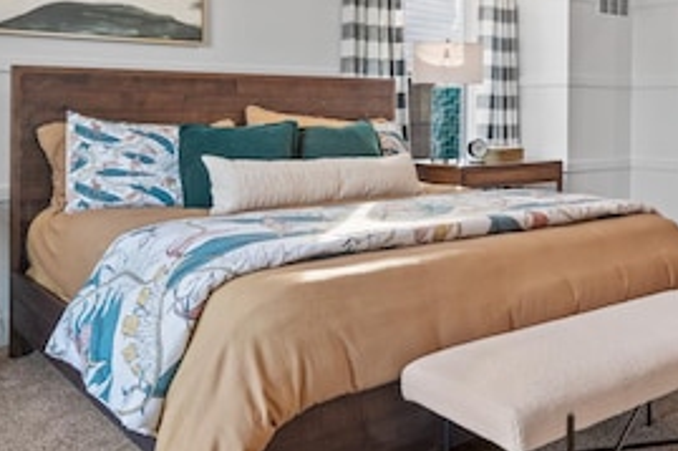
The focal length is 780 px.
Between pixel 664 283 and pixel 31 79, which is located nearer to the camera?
pixel 664 283

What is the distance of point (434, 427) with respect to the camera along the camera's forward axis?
222cm

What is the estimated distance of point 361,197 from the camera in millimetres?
3449

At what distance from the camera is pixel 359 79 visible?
4.52 metres

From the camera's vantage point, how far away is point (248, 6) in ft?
14.0

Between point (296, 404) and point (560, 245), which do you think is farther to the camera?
point (560, 245)

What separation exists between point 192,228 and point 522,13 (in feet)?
11.3

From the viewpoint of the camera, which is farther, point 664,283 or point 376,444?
point 664,283

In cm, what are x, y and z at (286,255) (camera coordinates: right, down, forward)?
(-13, 7, 218)

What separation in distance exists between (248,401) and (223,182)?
4.86ft

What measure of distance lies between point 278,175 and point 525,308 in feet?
4.32

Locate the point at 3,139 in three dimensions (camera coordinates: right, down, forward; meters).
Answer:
(-1.48, -0.41, 3.80)

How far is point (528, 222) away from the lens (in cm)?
263

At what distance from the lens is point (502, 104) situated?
5196 mm

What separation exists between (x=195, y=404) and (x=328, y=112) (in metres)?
2.67

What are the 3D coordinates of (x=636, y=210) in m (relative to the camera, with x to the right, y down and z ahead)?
(1.15, -0.05, 2.91)

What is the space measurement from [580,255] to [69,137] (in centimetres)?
221

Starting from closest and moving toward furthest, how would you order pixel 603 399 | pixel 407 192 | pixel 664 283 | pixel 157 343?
1. pixel 603 399
2. pixel 157 343
3. pixel 664 283
4. pixel 407 192

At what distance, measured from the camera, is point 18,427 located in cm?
297

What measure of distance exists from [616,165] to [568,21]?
1.10m

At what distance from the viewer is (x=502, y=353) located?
1982 mm

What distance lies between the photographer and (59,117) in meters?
3.73

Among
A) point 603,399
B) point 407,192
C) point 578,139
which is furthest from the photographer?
point 578,139
